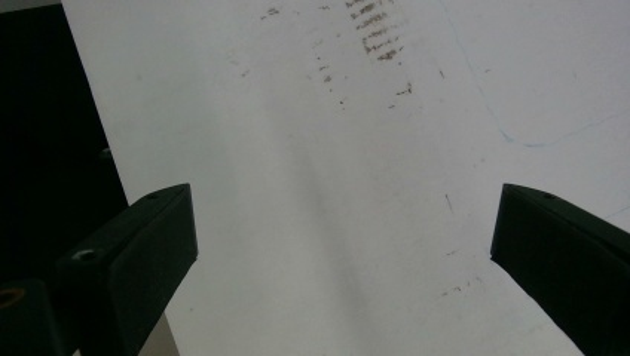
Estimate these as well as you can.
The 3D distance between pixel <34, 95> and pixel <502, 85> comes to 53.2 centimetres.
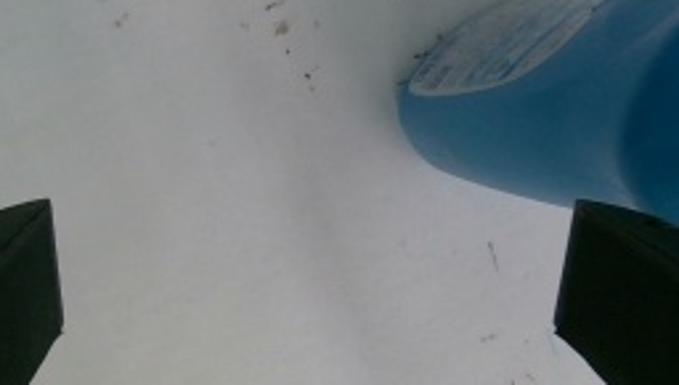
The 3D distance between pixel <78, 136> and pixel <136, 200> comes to 3.8 centimetres.
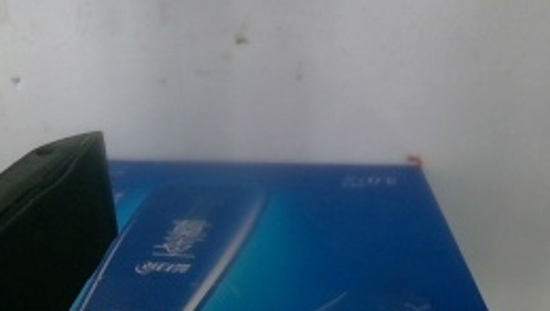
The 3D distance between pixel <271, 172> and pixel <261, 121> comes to 3.4 centimetres.
